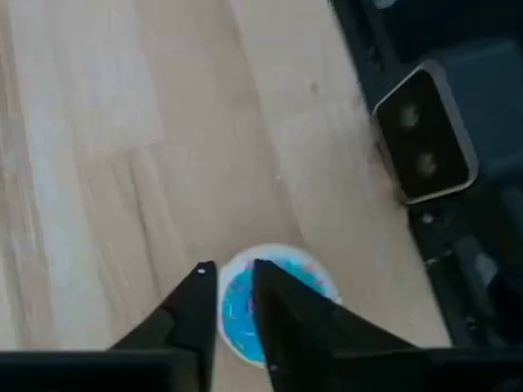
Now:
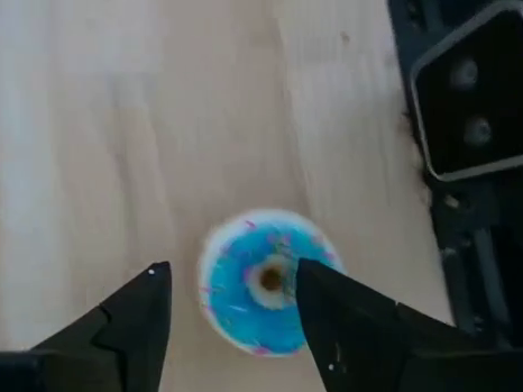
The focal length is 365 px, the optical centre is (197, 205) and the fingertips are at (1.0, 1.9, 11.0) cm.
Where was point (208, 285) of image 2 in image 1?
[223, 316]
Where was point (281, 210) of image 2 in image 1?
[278, 244]
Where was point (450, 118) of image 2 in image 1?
[405, 152]
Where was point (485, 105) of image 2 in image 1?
[428, 141]
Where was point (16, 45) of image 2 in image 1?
[47, 133]
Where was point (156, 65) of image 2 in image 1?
[160, 133]
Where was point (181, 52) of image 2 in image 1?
[179, 119]
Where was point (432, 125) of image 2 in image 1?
[395, 157]
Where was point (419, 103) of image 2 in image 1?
[384, 137]
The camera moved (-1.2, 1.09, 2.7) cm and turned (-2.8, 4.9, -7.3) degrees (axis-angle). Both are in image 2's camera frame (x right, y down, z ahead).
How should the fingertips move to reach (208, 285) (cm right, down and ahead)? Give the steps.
In image 1: (223, 316)
Lens distortion: small
With the camera's turn undone = (223, 316) rotated by (2.8, -4.9, 7.3) degrees = (179, 297)
Disparity in x = 179 − 208 = -29 px
Pixels from centre = 179 − 197 = -18 px
Depth = (focal length × move right − pixels from centre × move ahead) / disparity = (365 × (-1.2) − (-18) × 2.7) / (-29) = (-438 − (-48.6)) / (-29) = -389.4 / (-29) = 13.4 cm
Right of the camera = (x − centre x) × depth / focal length = (208 − 197) × 13.4 / 365 = 0.4 cm
Down from the camera = (y − centre y) × depth / focal length = (285 − 205) × 13.4 / 365 = 2.9 cm
Offset = (right, down, depth) − fingertips = (0.4, 2.9, 13.4) − (1.0, 1.9, 11.0) = (-0.6, 1.0, 2.4) cm
Between the fingers? no
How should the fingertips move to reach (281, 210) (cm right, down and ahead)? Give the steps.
In image 1: (278, 244)
Lens distortion: small
With the camera's turn undone = (278, 244) rotated by (2.8, -4.9, 7.3) degrees = (241, 233)
Disparity in x = 241 − 281 = -40 px
Pixels from centre = 241 − 197 = 44 px
Depth = (focal length × move right − pixels from centre × move ahead) / disparity = (365 × (-1.2) − 44 × 2.7) / (-40) = (-438 − 118.8) / (-40) = -556.8 / (-40) = 13.9 cm
Right of the camera = (x − centre x) × depth / focal length = (281 − 197) × 13.9 / 365 = 3.2 cm
Down from the camera = (y − centre y) × depth / focal length = (210 − 205) × 13.9 / 365 = 0.2 cm
Offset = (right, down, depth) − fingertips = (3.2, 0.2, 13.9) − (1.0, 1.9, 11.0) = (2.2, -1.7, 2.9) cm
Between the fingers? no
